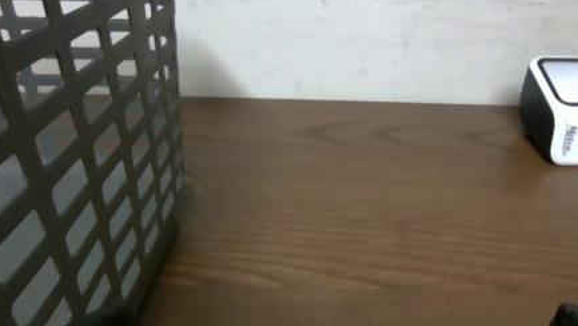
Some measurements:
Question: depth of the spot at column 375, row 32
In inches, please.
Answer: 21.3 in.

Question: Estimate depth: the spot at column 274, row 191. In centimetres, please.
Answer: 43.0 cm.

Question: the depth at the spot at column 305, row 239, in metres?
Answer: 0.368 m.

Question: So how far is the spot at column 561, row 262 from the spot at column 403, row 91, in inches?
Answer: 12.5 in.

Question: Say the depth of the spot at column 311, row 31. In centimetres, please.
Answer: 54.8 cm.

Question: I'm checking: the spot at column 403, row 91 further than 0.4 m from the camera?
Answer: Yes.

